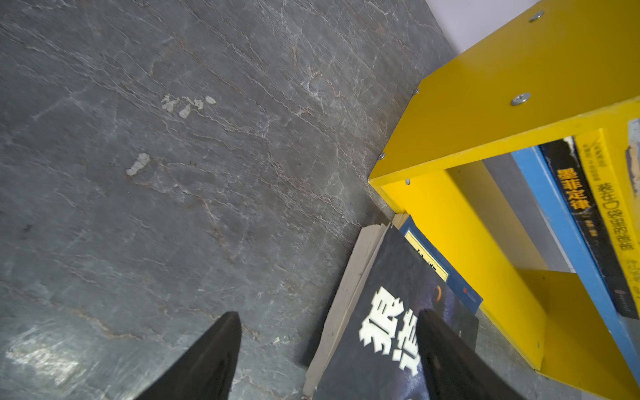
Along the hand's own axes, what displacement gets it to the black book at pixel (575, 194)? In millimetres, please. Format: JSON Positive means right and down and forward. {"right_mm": 174, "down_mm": -20, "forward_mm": 77}
